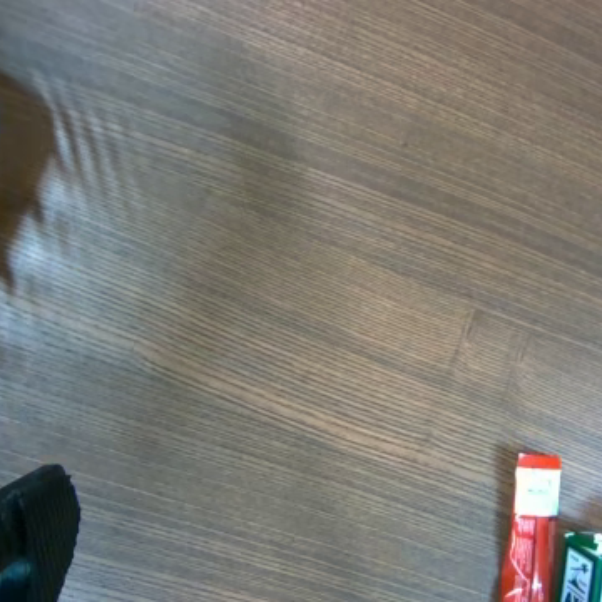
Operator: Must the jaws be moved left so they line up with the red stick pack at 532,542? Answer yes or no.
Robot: No
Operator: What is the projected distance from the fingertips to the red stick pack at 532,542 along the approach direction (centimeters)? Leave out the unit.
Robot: 14.0
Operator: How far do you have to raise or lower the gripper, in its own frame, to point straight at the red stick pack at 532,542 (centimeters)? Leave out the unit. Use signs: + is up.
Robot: -17.9
